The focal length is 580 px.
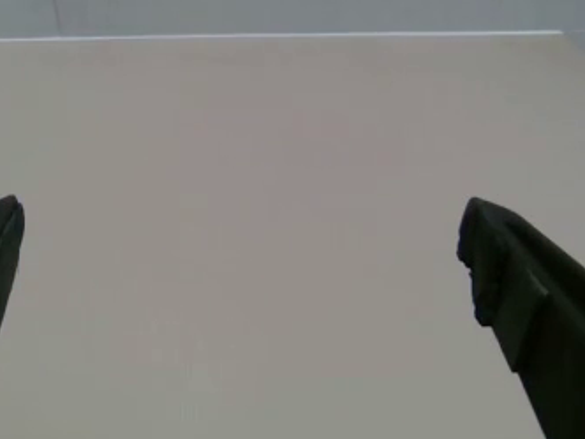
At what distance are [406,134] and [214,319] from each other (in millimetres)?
236

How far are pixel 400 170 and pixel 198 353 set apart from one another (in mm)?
216

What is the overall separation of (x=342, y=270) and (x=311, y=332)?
0.05 m

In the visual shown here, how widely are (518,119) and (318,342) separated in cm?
29.2

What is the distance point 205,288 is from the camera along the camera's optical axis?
0.34 meters

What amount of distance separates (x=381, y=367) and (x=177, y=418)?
11.3 cm

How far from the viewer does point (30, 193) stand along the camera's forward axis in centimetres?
38.7

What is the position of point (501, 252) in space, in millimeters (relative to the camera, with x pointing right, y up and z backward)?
(36, -6, -108)

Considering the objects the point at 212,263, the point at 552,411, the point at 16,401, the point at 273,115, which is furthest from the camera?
the point at 273,115

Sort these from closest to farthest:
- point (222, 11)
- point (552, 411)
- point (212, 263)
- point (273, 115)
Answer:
point (552, 411), point (212, 263), point (273, 115), point (222, 11)

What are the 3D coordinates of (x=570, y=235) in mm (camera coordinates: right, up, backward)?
(180, -11, -411)

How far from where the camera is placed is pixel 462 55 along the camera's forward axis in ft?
1.91

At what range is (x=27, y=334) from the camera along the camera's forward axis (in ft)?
1.00

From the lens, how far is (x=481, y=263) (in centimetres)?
11.6

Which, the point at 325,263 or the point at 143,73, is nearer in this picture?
the point at 325,263

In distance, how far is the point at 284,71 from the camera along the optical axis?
21.00 inches

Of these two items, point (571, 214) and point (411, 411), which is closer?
point (411, 411)

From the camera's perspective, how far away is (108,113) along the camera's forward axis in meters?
0.47

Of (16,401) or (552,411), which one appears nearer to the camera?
(552,411)

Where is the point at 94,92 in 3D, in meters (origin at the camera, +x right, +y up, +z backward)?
(-0.174, 0.111, -0.486)

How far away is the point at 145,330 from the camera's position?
1.039 ft

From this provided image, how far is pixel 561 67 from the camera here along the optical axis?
58.1 centimetres
